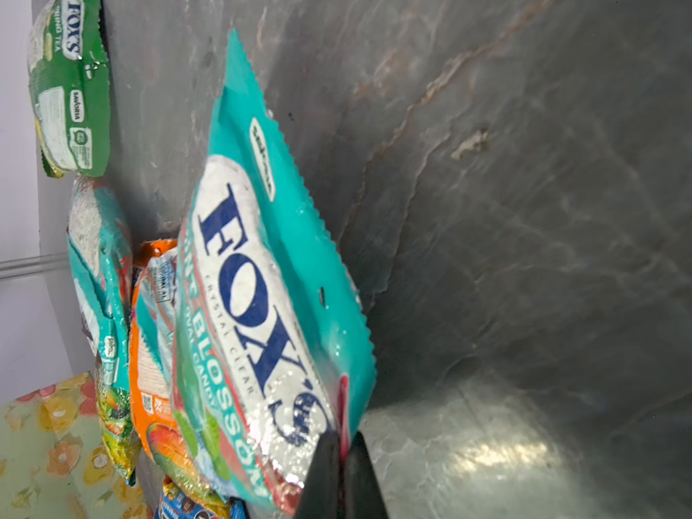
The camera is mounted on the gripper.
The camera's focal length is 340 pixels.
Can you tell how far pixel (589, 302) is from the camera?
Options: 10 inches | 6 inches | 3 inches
3 inches
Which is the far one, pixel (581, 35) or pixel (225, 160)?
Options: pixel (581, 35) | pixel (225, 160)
pixel (225, 160)
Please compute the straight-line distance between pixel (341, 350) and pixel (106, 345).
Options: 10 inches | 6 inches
10 inches
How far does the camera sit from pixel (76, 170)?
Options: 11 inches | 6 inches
11 inches
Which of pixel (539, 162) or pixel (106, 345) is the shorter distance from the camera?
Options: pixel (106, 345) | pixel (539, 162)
pixel (539, 162)
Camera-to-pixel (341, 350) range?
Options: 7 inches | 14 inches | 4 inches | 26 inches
4 inches
